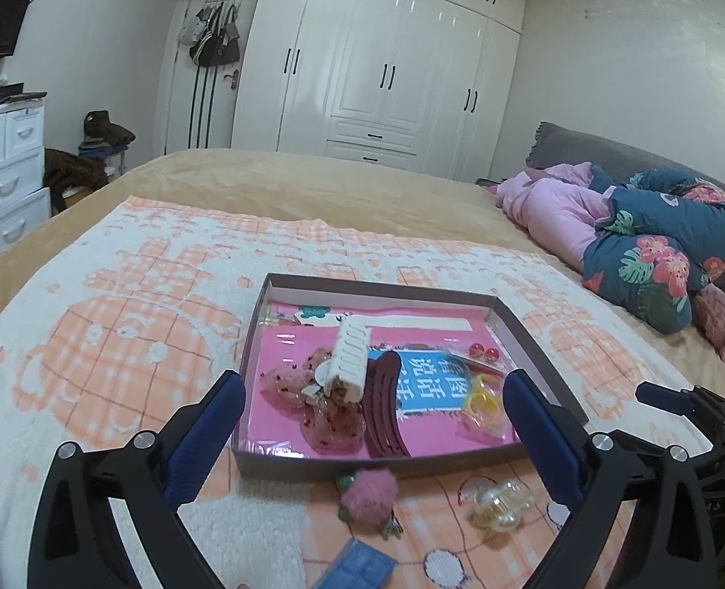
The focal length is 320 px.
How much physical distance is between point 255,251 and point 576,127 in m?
2.379

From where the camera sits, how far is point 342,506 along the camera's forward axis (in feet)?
0.565

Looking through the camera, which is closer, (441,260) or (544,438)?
(544,438)

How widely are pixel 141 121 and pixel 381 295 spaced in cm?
312.2

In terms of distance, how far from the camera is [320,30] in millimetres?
1878

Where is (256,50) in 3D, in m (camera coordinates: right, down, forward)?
(-0.867, -1.928, 1.875)

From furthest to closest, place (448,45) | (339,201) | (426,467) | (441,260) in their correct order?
(448,45) > (339,201) > (441,260) > (426,467)

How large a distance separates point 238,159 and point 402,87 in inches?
70.83

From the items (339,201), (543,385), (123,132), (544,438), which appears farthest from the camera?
(123,132)

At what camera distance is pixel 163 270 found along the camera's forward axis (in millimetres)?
367

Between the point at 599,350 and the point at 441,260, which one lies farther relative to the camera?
the point at 441,260

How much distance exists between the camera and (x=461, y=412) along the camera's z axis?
273 millimetres

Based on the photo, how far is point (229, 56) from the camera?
213.4 cm

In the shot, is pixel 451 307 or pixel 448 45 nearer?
pixel 451 307

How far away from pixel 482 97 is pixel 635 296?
260.6 centimetres

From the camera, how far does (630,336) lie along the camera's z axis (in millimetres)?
457

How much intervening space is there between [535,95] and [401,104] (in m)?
1.194

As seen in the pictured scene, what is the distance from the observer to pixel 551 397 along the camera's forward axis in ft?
0.927

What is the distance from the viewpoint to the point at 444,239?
2.335 feet

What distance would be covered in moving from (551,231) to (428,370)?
76.5 cm

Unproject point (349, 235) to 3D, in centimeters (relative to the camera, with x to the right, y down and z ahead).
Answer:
(-2.5, -10.7, 57.6)

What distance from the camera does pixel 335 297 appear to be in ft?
1.236

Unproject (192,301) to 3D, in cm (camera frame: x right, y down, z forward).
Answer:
(-19.6, 0.9, 33.0)
